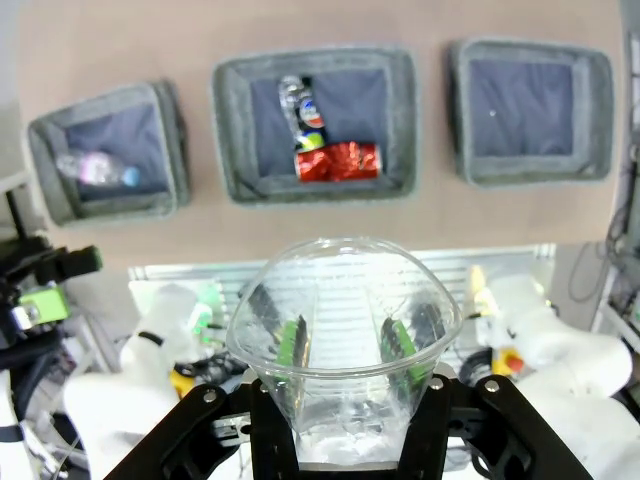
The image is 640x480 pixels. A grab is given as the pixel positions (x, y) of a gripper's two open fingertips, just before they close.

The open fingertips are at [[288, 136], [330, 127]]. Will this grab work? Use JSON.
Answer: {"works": true}

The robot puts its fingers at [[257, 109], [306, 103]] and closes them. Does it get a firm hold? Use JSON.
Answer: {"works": false, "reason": "finger_hits_object"}

